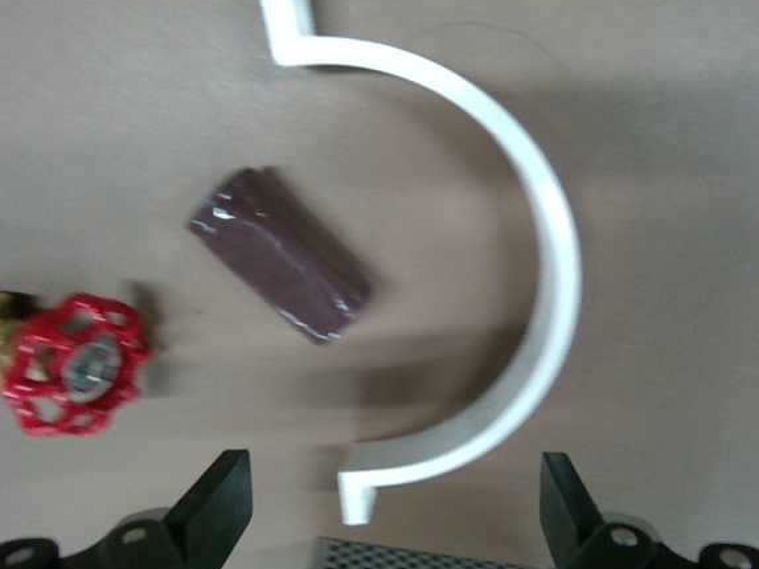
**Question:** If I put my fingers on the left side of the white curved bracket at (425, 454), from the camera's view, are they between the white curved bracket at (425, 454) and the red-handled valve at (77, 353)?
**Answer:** yes

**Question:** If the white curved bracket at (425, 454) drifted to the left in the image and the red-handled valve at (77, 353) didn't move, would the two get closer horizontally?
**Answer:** yes

